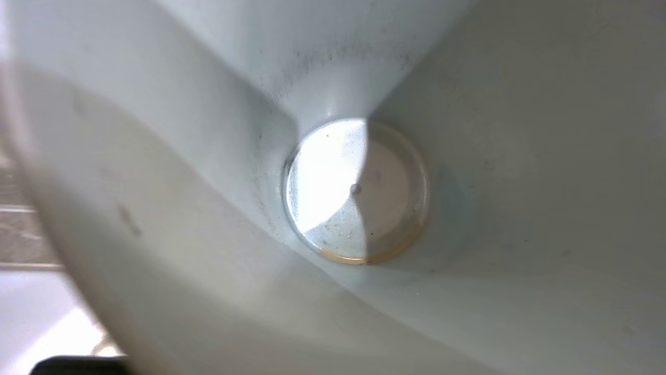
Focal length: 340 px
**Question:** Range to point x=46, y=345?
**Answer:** ~0.414 metres

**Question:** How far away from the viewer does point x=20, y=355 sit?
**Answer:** ~0.408 metres

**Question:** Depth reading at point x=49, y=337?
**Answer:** ~0.417 metres

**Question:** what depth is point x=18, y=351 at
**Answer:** ~0.409 metres

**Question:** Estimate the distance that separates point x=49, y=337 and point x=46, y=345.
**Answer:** ~0.010 metres

